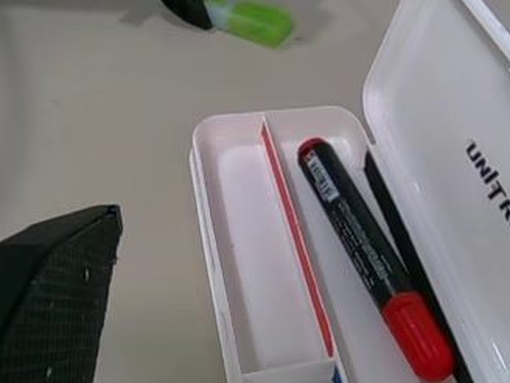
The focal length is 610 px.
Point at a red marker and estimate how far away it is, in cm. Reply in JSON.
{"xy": [403, 307], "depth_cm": 24.4}
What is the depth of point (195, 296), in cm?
26.4
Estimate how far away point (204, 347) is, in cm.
24.8
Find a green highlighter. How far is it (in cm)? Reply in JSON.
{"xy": [257, 22], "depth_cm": 37.5}
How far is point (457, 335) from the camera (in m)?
0.238
